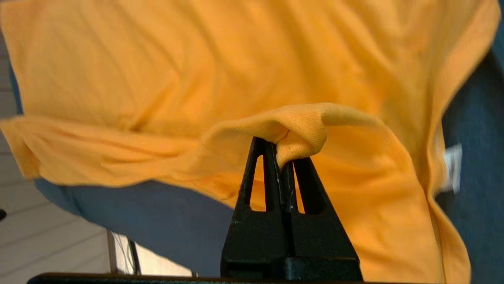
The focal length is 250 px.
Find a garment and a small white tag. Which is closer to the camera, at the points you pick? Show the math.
Garment: at (221, 67), depth ≈ 21.9 cm
Small white tag: at (453, 167), depth ≈ 15.0 cm
Depths: 15.0 < 21.9
Closer to the camera: small white tag
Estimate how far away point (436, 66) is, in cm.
14.2
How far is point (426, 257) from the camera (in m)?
0.14
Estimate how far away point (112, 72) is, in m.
0.29
